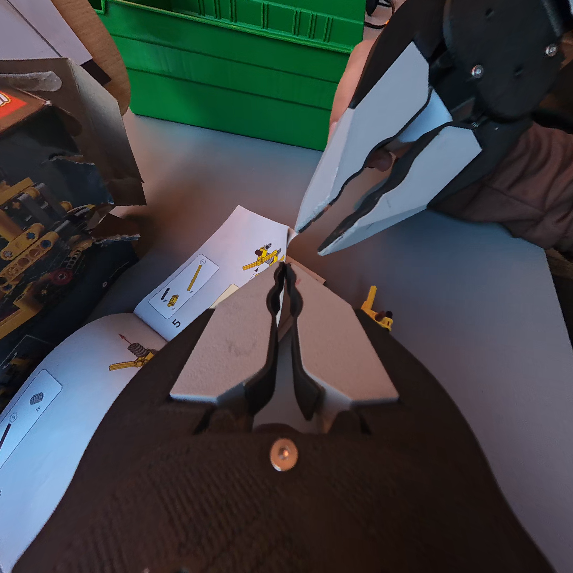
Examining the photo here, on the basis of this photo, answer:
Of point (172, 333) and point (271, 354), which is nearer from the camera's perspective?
point (271, 354)

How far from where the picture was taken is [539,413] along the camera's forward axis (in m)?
0.183

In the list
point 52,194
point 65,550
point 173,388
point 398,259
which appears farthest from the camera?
point 398,259

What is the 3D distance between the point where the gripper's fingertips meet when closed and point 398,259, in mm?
144

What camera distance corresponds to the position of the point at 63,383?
0.129 metres

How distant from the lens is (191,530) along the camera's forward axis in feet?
0.133

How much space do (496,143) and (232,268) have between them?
19.0cm

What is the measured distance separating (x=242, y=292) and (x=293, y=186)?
0.681 ft

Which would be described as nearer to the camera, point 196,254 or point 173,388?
point 173,388

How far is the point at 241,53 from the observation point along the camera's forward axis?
0.231 meters

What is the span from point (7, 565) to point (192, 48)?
37.3 cm

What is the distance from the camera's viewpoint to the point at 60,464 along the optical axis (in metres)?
0.112

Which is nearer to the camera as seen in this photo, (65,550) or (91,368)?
(65,550)

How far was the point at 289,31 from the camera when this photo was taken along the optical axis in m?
0.355

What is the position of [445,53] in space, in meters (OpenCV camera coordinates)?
(0.077, -0.113, 0.116)

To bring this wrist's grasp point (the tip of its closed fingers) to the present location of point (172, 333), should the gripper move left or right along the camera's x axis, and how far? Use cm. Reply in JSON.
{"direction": "left", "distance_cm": 8.3}

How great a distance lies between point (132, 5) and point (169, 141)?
105 millimetres

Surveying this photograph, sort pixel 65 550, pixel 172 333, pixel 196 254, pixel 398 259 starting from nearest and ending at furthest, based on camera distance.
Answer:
pixel 65 550 < pixel 172 333 < pixel 196 254 < pixel 398 259

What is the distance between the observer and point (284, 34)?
355mm

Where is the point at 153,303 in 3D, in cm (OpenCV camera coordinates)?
(-10.2, 1.3, 18.5)

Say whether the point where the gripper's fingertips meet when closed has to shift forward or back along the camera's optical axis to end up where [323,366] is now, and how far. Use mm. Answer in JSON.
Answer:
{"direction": "back", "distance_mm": 80}

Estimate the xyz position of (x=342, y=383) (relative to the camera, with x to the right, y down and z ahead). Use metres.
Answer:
(0.016, 0.027, 0.068)

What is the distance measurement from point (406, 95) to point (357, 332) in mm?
120

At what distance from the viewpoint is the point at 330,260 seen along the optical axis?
0.230m

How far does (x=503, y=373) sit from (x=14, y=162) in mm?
325

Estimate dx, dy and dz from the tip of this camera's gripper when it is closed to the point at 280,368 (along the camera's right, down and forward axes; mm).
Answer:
(-4, 75, 25)

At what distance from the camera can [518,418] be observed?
0.180 m
